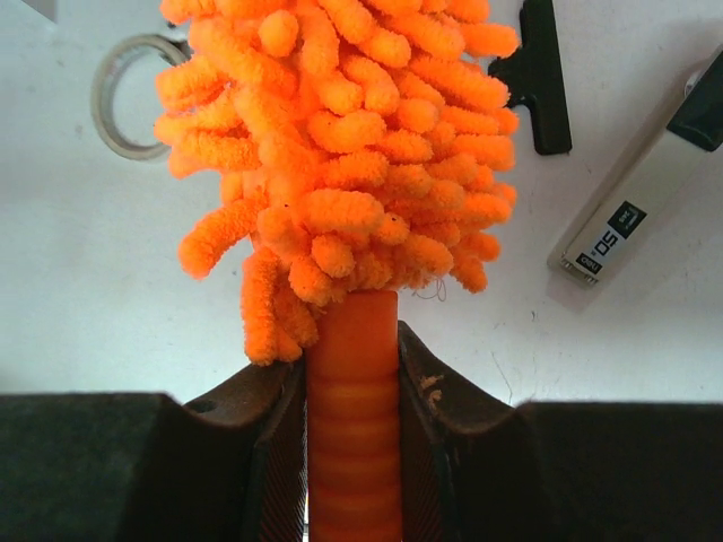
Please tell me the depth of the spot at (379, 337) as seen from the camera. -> The spot at (379, 337) has a depth from the camera of 0.112 meters.
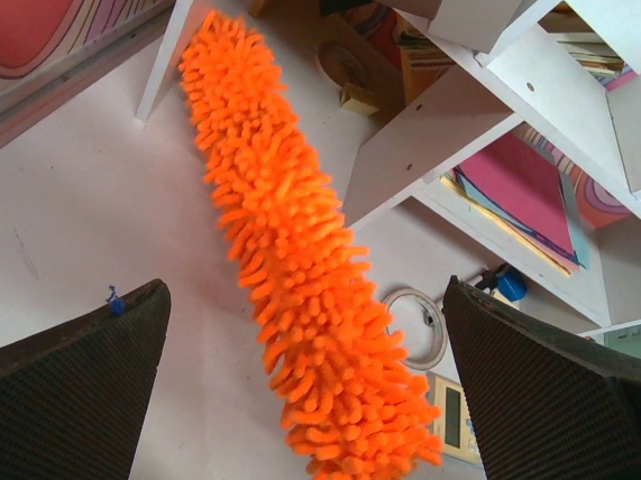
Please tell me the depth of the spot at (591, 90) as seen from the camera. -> The spot at (591, 90) has a depth from the camera of 0.424 meters.
